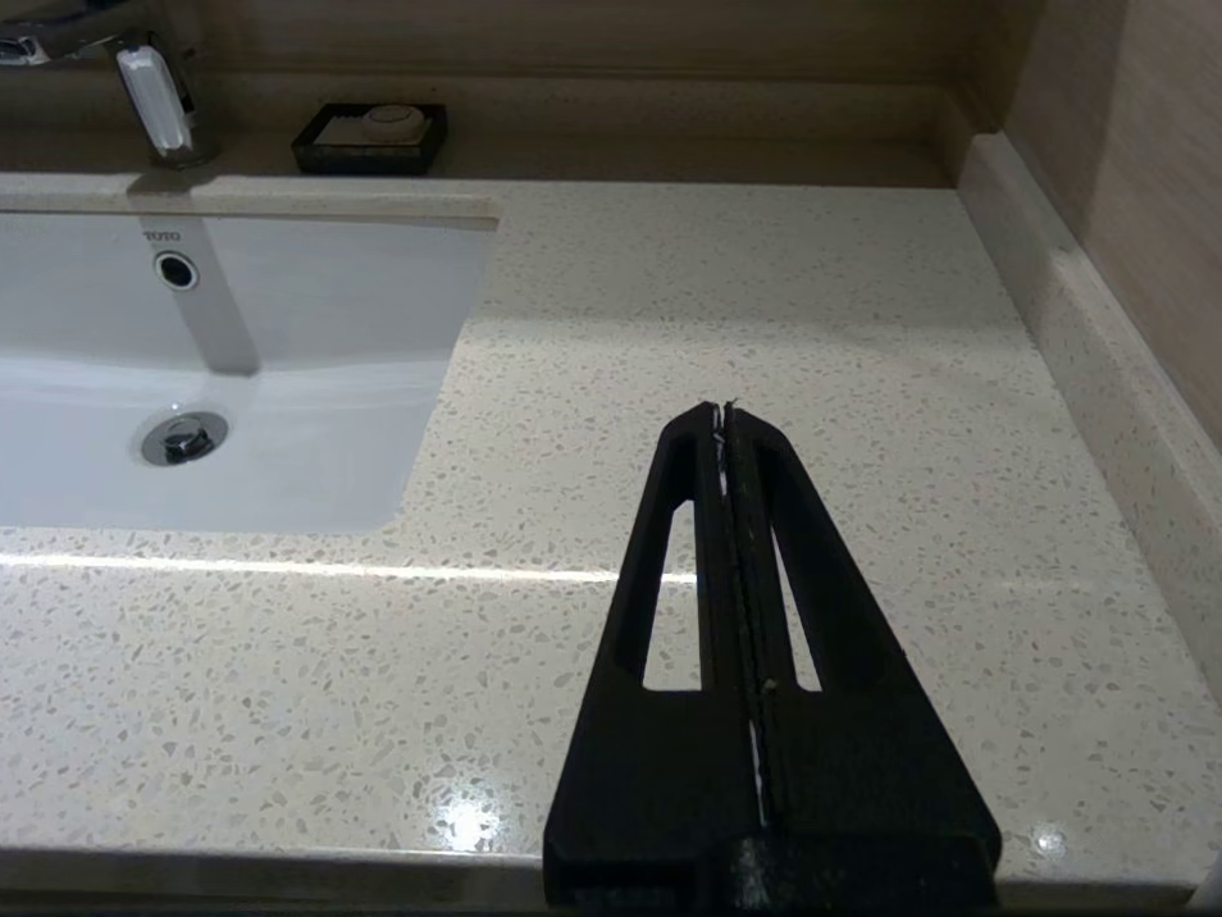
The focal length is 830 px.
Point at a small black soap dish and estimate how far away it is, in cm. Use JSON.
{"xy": [369, 138], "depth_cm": 60.1}
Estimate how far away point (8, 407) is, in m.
0.622
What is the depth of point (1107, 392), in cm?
37.4
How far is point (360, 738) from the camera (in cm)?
27.7
